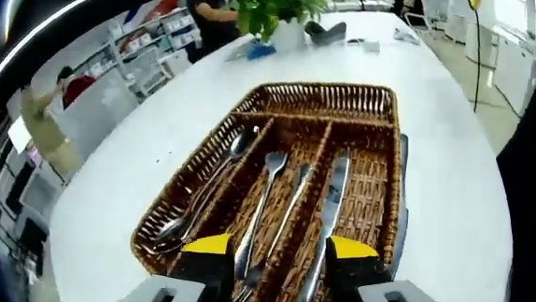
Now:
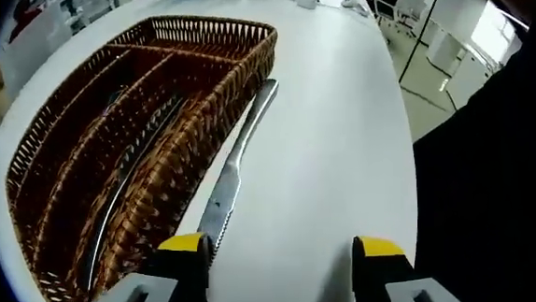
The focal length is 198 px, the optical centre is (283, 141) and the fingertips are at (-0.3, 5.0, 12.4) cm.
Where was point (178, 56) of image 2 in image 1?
[337, 123]
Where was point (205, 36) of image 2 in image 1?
[330, 100]
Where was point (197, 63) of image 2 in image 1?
[355, 128]
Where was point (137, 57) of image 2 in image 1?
[285, 125]
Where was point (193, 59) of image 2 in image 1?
[352, 125]
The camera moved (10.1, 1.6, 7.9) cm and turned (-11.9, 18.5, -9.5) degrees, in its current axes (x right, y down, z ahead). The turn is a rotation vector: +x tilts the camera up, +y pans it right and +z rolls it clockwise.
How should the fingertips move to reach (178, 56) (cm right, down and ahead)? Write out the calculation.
Same point in image 1: (337, 123)
Lens distortion: too large to triangulate
Estimated depth ≈ 16.4 cm
Right of the camera ≈ -10.4 cm
Down from the camera ≈ -8.5 cm
Offset = (right, down, depth) - fingertips = (-10.4, -8.5, 16.4) - (-0.3, 5.0, 12.4) = (-10.1, -13.5, 4.0) cm
Would the fingertips close on that exact spot? no
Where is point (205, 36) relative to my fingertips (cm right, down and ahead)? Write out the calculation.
Same point in image 1: (330, 100)
Lens distortion: too large to triangulate
Estimated depth ≈ 24.3 cm
Right of the camera ≈ -11.3 cm
Down from the camera ≈ -15.2 cm
Offset = (right, down, depth) - fingertips = (-11.3, -15.2, 24.3) - (-0.3, 5.0, 12.4) = (-11.0, -20.2, 11.9) cm
Would the fingertips close on that exact spot? no
